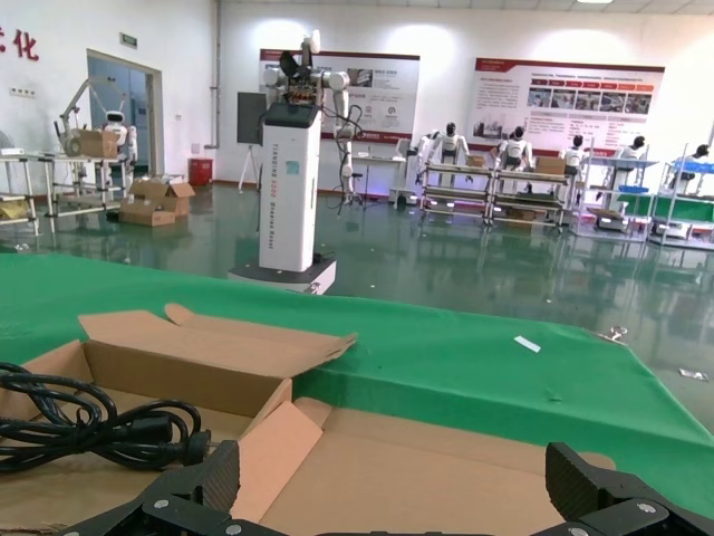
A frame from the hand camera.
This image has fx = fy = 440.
Of the two, the dark coil located at (102,429) and the spot at pixel (650,108), which one is farther back? Answer in JSON. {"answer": "spot at pixel (650,108)"}
Of the two, the open lid located at (446,470) and the spot at pixel (369,102), which one is farther back? Answer in JSON. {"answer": "spot at pixel (369,102)"}
Of the two, the spot at pixel (499,261) and the spot at pixel (359,158), which one is farther back? Answer in JSON. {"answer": "spot at pixel (359,158)"}
Of the two, the spot at pixel (301,270) and the spot at pixel (363,118), which one is farther back? Answer in JSON. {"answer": "spot at pixel (363,118)"}
At what distance from the camera does the spot at pixel (121,82) appear, in m? Answer in JSON. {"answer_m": 5.61}
